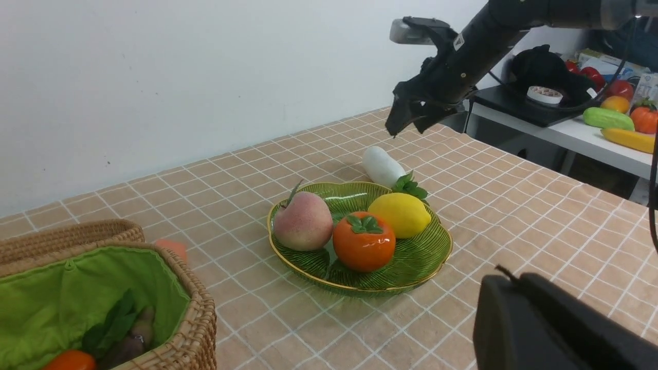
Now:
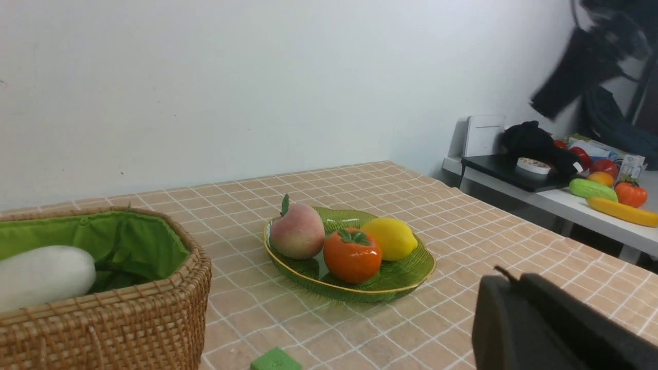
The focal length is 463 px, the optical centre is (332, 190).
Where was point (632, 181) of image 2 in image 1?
[650, 104]
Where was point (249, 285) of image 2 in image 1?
[258, 287]
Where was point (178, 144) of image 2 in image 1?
[164, 123]
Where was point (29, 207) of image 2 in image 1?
[16, 214]
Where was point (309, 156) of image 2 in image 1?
[306, 115]
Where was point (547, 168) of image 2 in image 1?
[559, 97]
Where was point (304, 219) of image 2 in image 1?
[309, 212]
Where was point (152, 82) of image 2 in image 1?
[124, 62]
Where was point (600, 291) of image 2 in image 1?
[623, 245]
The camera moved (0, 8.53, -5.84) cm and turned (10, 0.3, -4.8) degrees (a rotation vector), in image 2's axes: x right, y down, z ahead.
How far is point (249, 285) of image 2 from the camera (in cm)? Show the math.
In image 1: (258, 287)
Lens distortion: small
With the camera's turn undone = (258, 287) rotated by (-10, -0.3, 4.8) degrees = (240, 368)
Parallax in y = 368 - 285 = 83 px
Pixels from centre = 368 - 190 = 178 px
Depth = (focal length * move down - pixels from centre * move ahead) / parallax = (463 * 8.53 - 178 * (-5.84)) / 83 = (3949.39 - (-1039.52)) / 83 = 4988.91 / 83 = 60.1 cm
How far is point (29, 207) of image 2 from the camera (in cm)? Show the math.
In image 1: (16, 214)
Lens distortion: small
With the camera's turn undone = (16, 214) rotated by (-10, -0.3, 4.8) degrees = (2, 269)
Parallax in y = 269 - 207 = 62 px
Pixels from centre = 269 - 190 = 79 px
Depth = (focal length * move down - pixels from centre * move ahead) / parallax = (463 * 8.53 - 79 * (-5.84)) / 62 = (3949.39 - (-461.36)) / 62 = 4410.75 / 62 = 71.1 cm
